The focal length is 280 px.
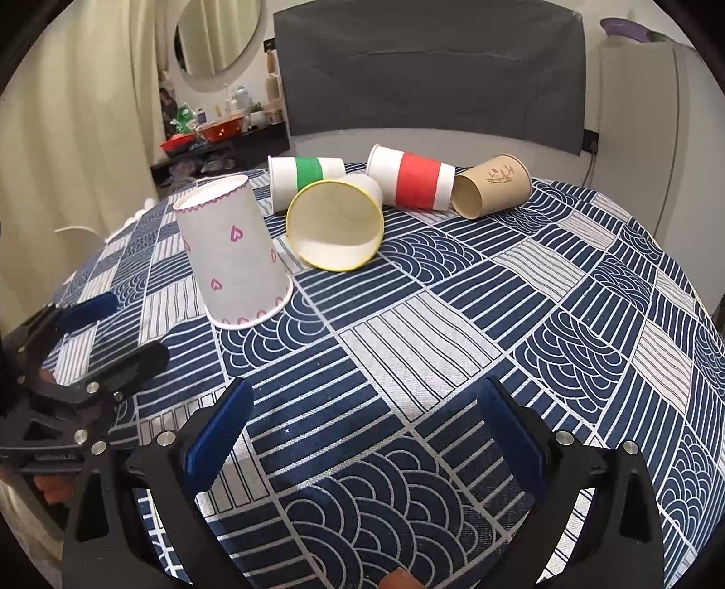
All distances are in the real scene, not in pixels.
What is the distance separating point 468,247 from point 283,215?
0.697ft

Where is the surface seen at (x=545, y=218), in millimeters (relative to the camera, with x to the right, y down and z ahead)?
(223, -100, 272)

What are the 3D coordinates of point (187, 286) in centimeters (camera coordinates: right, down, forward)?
(-16.3, -1.4, 22.6)

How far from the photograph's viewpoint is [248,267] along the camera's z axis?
16.3 centimetres

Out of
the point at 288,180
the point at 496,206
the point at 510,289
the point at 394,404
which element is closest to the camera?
the point at 394,404

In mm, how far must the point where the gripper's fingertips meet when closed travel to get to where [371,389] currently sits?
15

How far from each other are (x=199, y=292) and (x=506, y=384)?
244 millimetres

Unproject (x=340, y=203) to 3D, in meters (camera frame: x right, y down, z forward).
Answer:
(-0.015, -0.070, 0.190)

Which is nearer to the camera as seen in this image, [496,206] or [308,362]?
[308,362]

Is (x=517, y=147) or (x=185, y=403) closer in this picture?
(x=185, y=403)

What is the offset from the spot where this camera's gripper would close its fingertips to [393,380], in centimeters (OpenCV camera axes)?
(1.6, 0.5, 1.5)

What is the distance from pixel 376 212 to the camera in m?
0.198

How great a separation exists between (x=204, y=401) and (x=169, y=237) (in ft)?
1.004

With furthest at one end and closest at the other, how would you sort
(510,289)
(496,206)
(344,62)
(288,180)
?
(344,62) → (288,180) → (496,206) → (510,289)

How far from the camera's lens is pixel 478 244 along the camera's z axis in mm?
237

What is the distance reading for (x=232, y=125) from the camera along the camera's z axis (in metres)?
0.751

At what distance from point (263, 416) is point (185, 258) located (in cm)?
23.1

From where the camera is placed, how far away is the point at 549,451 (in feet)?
0.193

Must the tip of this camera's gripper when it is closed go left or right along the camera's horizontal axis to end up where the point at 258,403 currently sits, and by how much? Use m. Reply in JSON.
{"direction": "left", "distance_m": 0.057}

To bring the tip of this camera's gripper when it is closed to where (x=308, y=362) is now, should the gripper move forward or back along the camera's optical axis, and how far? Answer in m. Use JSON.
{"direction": "forward", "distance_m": 0.028}

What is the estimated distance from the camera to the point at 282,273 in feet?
0.640

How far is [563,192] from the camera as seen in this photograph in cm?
32.7

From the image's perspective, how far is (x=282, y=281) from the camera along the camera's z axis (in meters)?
0.193

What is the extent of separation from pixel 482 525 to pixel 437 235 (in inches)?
9.18

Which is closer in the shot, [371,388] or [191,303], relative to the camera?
[371,388]

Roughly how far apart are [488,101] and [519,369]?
0.955 meters

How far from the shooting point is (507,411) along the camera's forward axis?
83 millimetres
